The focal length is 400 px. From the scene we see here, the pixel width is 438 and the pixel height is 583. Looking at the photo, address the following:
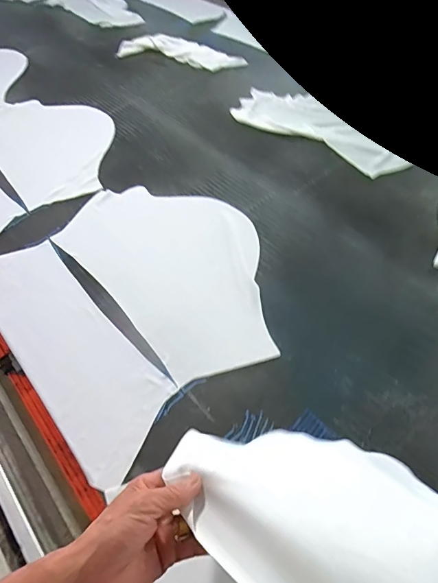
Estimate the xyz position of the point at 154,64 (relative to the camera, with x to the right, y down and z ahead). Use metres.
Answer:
(-0.198, -0.693, 1.222)

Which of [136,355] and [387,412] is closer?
[387,412]

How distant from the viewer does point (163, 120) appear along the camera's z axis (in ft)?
3.36

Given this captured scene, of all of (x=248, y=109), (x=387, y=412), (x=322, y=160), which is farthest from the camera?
(x=248, y=109)

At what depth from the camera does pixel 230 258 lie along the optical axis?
27.12 inches

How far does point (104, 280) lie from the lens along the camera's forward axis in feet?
2.31

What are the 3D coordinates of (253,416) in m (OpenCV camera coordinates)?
(0.046, 0.165, 0.528)

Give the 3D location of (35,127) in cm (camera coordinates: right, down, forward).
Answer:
(-50.3, -44.8, 109.5)

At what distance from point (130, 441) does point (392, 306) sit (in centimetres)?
42.9

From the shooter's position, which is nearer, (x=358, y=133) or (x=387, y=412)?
(x=387, y=412)

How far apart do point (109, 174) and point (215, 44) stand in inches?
28.16

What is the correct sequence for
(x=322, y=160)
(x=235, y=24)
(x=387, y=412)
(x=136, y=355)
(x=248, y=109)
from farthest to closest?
(x=235, y=24) → (x=248, y=109) → (x=322, y=160) → (x=136, y=355) → (x=387, y=412)

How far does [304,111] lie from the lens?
0.98 metres

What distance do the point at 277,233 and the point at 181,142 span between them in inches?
15.66

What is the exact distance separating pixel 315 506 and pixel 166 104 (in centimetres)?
100.5

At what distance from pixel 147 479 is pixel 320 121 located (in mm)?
866

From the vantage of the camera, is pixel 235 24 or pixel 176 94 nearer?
pixel 176 94

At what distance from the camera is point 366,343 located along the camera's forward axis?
580 millimetres

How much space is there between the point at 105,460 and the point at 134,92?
977 mm

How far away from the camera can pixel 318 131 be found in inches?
36.02

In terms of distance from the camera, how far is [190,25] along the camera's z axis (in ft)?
4.68

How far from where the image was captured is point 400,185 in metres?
0.78

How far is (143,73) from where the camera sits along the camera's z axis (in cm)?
119.1
